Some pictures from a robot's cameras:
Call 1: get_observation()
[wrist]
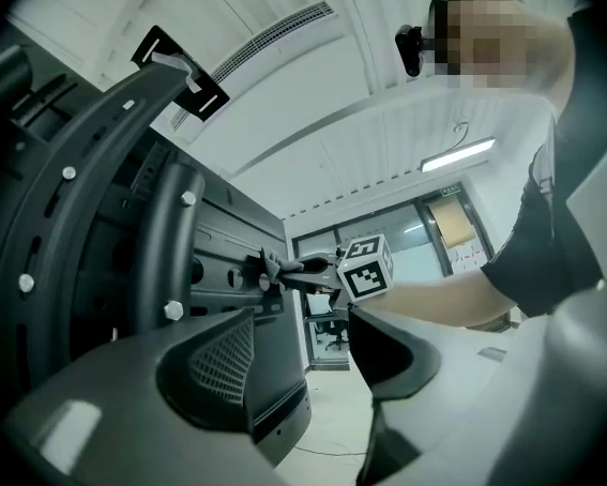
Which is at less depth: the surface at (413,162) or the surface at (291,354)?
the surface at (291,354)
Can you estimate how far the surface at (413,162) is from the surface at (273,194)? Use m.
2.33 metres
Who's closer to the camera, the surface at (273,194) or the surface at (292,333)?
the surface at (292,333)
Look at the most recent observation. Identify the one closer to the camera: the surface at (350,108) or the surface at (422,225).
the surface at (350,108)
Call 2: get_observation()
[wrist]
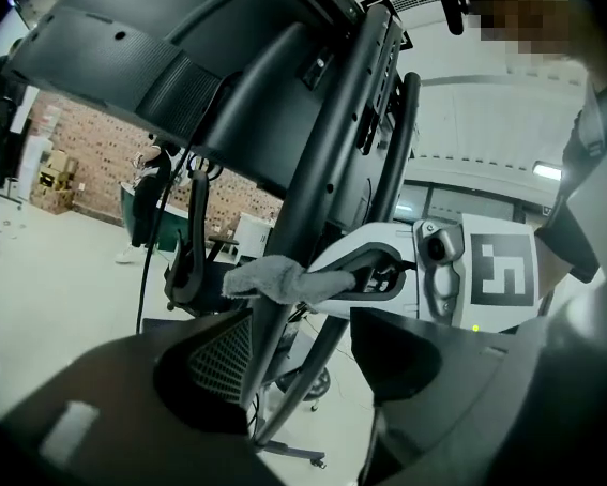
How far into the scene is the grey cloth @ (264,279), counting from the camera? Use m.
0.13 metres
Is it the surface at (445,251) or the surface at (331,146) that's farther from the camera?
the surface at (331,146)
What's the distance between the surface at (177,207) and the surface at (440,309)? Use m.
3.07 metres
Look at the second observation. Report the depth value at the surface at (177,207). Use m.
2.19 metres
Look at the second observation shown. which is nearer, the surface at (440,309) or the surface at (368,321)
the surface at (368,321)
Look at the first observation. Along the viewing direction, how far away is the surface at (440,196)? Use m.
2.45 metres
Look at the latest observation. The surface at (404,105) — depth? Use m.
0.29 metres
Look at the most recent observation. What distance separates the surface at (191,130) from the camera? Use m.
0.15 metres
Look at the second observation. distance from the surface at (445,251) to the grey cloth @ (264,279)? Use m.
0.15 metres
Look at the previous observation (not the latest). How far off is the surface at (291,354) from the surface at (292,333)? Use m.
0.06 metres
